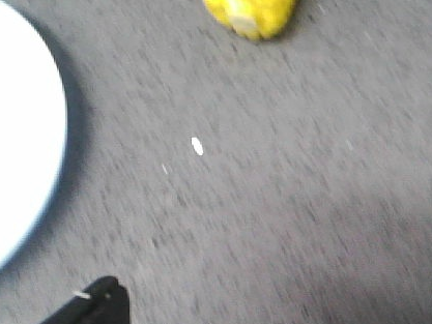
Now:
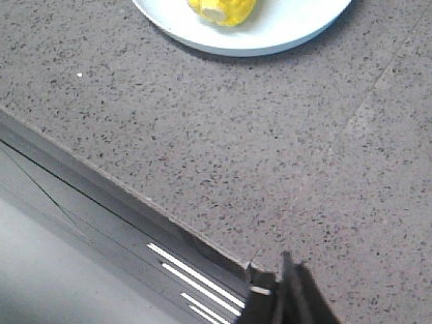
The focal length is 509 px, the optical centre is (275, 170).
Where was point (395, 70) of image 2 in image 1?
[157, 243]
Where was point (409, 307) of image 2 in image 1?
out of view
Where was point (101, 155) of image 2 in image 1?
out of view
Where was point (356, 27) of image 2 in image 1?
[89, 184]
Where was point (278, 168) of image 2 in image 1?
out of view
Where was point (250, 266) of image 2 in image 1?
out of view
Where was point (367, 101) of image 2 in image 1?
hidden
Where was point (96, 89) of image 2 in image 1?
out of view
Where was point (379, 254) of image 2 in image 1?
out of view
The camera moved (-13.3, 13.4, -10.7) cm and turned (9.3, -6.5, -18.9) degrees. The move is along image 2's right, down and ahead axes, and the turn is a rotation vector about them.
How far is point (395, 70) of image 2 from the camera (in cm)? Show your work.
Same point in image 1: (157, 243)
Lens distortion: small
Corrected for the turn = (157, 243) rotated by (-9.3, 6.5, 18.9) degrees = (182, 292)
Shift in y = 292 − 70 = 222 px
Pixels from centre = 292 − 170 = 122 px
Depth = (focal length × move down − pixels from centre × move ahead) / shift = (509 × 13.4 − 122 × (-10.7)) / 222 = (6820.6 − (-1305.4)) / 222 = 8126 / 222 = 36.6 cm
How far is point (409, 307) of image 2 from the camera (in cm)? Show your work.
Same point in image 1: out of view, so can't triangulate
Depth by eye ≈ 29.1 cm
